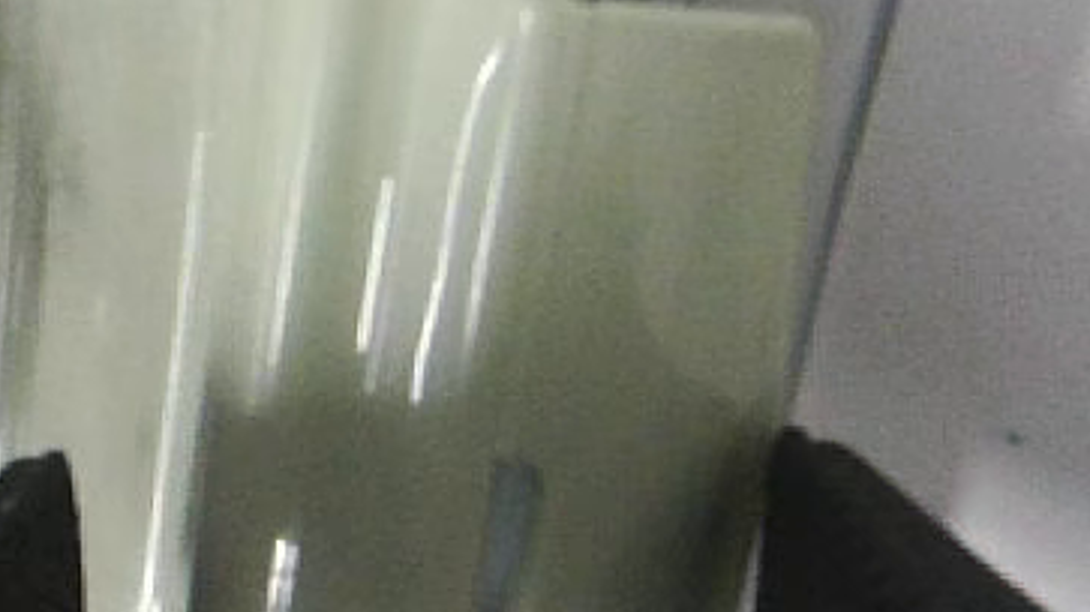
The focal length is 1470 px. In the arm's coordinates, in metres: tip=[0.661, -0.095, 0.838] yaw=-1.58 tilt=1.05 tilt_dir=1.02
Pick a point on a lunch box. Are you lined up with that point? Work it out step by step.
Lunch box: pixel (361, 307)
Going straight down, the gripper lands at: (415, 530)
Offset right in the picture ≈ 0.010 m (measured in the arm's xy plane; from this camera angle, the point appears left of the landing spot)
Offset up in the picture ≈ 0.019 m
Picture right, in the arm's axes = (cos(yaw), sin(yaw)) = (cos(-1.58), sin(-1.58)) = (-0.009, -1.000)
Picture up, in the arm's axes = (-sin(yaw), cos(yaw)) = (1.000, -0.009)
Move = offset right · picture right + offset up · picture up = 0.010 · (-0.009, -1.000) + 0.019 · (1.000, -0.009) = (0.019, -0.010) m
New position = tip + move = (0.661, -0.095) + (0.019, -0.010) = (0.680, -0.105) m
Distance to move = √(0.019² + (-0.010)²) = 0.021 m
Lined up (within 0.02 m)? 0.021 ≥ 0.02, so no
